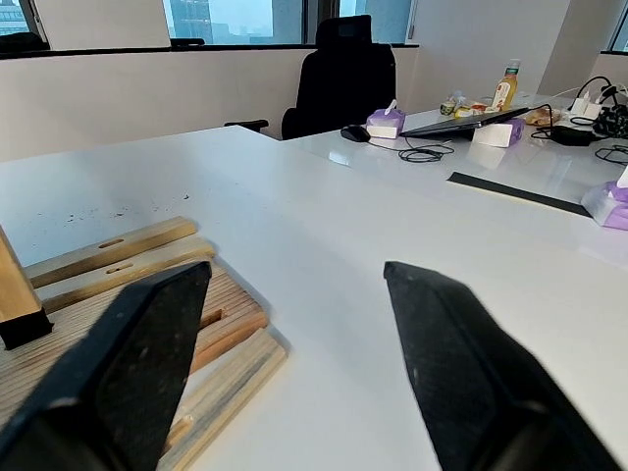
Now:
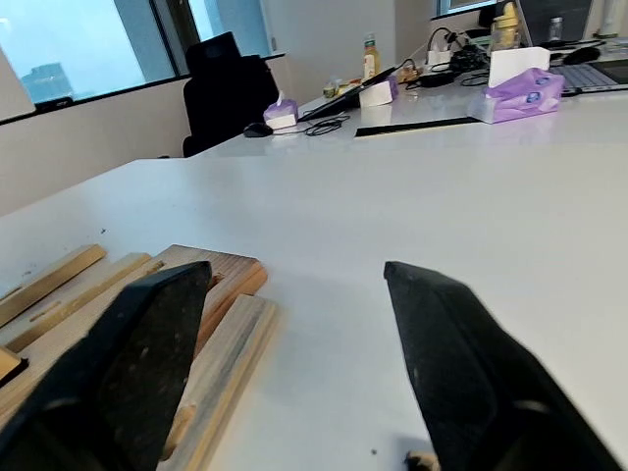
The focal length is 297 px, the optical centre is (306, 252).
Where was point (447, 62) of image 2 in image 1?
[593, 119]
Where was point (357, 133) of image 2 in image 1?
[451, 177]
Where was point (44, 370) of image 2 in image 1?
hidden
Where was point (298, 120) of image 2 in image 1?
[400, 134]
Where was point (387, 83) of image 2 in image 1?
[509, 127]
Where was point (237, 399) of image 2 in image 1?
[223, 432]
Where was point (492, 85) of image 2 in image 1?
[620, 185]
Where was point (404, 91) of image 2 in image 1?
[529, 138]
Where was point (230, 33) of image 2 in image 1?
[368, 16]
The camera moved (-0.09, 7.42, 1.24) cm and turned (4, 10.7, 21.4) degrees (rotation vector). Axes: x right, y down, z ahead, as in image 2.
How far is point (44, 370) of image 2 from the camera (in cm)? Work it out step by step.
Match in image 1: hidden, so can't triangulate
Depth ≈ 21.4 cm
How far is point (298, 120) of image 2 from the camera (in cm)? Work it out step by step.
Match in image 1: (400, 134)
Lens distortion: small
Without the rotation = (400, 134) rotated by (-4, -10.7, -21.4) degrees = (299, 145)
Shift in y = 145 − 120 = 25 px
Pixels from centre = 145 − 252 = -107 px
Depth = (focal length × move down − pixels from centre × move ahead) / shift = (297 × 7.42 − (-107) × 1.24) / 25 = (2203.74 − (-132.68)) / 25 = 2336.42 / 25 = 93.5 cm
